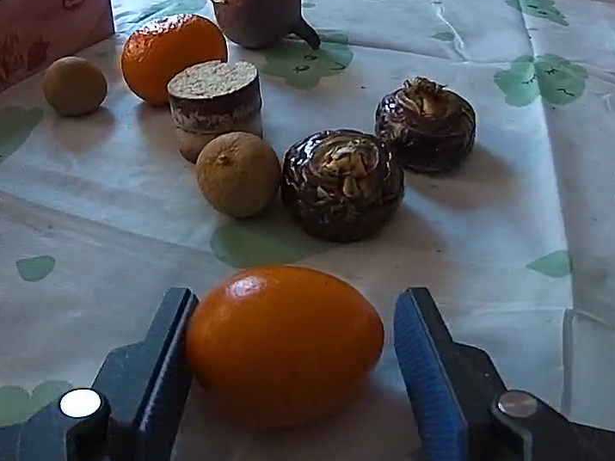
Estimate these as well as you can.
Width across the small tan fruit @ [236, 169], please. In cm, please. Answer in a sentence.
The small tan fruit @ [236, 169] is approximately 2.5 centimeters in width.

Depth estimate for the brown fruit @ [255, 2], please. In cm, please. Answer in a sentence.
In camera coordinates, the brown fruit @ [255, 2] has a depth of 25.5 centimeters.

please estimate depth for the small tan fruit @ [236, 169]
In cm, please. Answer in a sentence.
In camera coordinates, the small tan fruit @ [236, 169] has a depth of 14.9 centimeters.

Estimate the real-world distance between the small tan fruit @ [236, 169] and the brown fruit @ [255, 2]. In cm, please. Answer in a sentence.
The brown fruit @ [255, 2] lies at a distance from the small tan fruit @ [236, 169] of about 13.4 centimeters.

